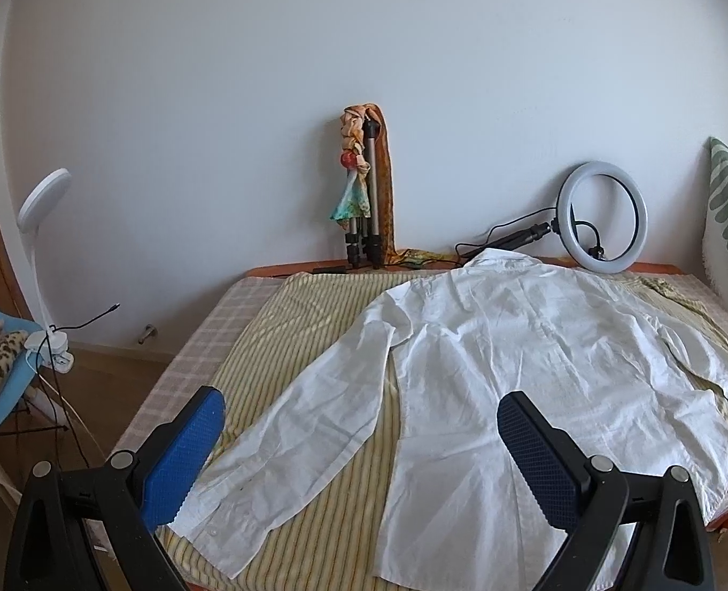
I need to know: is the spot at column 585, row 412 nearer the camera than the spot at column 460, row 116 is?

Yes

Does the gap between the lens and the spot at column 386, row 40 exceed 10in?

Yes

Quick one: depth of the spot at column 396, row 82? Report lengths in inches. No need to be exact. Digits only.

21

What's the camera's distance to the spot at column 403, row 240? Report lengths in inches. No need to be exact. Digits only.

28

